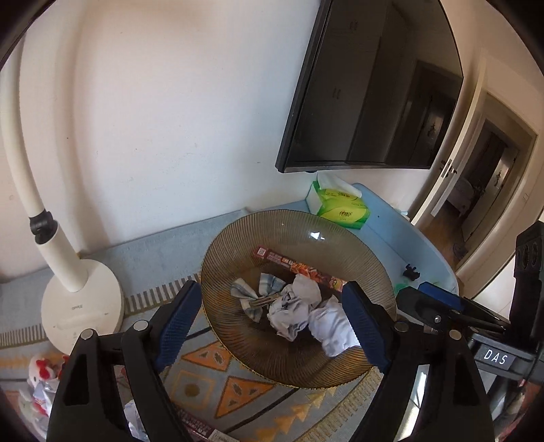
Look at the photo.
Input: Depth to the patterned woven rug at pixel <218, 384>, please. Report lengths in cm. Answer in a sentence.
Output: It's roughly 19.1 centimetres from the lens.
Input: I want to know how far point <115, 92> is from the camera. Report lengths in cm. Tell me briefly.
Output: Around 15.5 centimetres.
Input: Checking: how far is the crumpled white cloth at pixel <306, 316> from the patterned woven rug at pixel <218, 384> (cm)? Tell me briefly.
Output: Approximately 13.9 centimetres.
